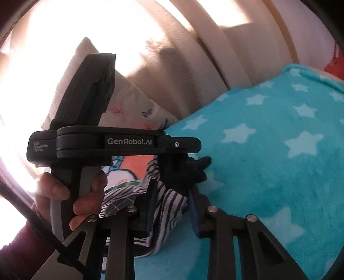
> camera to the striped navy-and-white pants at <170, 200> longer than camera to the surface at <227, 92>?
No
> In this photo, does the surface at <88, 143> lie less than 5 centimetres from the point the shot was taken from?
No
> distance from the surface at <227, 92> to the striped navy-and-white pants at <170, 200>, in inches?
Around 12.7 inches.
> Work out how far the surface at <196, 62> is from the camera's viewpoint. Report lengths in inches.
11.0 inches or so.
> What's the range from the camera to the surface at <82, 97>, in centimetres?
It's roughly 7.7 centimetres from the lens.
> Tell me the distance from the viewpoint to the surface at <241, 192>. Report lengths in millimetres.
126 millimetres, roughly.
